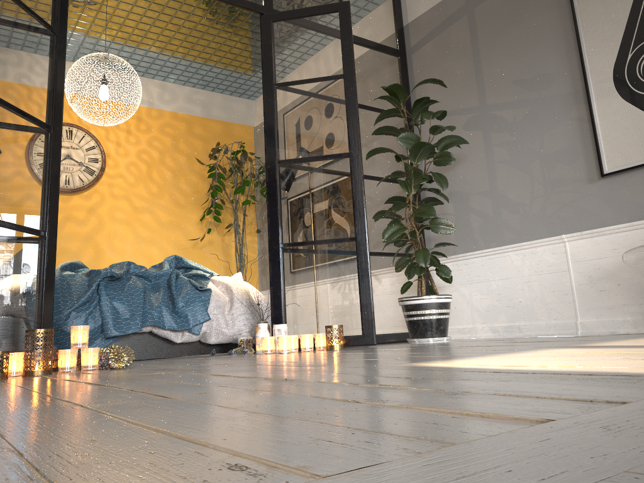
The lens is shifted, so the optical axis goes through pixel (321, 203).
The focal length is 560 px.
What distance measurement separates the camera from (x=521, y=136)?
373cm

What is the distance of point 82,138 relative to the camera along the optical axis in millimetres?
5609

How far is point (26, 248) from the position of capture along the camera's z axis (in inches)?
103

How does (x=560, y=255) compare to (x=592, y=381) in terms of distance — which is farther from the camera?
(x=560, y=255)

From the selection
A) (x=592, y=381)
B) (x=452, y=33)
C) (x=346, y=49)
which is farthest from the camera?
(x=452, y=33)

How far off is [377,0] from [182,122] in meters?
2.75

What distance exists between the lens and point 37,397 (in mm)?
1280

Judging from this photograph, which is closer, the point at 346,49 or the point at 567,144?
the point at 567,144

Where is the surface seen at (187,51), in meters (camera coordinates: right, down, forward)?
(-1.38, -1.55, 5.69)

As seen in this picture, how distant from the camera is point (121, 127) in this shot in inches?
233

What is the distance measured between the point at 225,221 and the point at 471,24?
138 inches

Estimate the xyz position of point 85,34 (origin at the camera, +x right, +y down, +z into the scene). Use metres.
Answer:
(-2.23, -1.60, 5.26)

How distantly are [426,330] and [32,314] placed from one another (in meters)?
2.24

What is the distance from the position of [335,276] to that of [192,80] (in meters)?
3.75

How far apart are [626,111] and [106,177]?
4695 mm

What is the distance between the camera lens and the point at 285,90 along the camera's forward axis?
379 cm

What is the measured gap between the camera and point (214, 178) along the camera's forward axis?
5.76 m

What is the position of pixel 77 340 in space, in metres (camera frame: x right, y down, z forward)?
(-1.07, 0.60, 2.44)

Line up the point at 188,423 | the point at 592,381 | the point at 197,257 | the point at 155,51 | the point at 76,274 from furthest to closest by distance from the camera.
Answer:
the point at 197,257, the point at 155,51, the point at 76,274, the point at 592,381, the point at 188,423

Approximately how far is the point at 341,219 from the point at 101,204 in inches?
124

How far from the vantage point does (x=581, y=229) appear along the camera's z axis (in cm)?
333

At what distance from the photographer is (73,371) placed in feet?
7.92

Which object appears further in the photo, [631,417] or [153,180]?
[153,180]
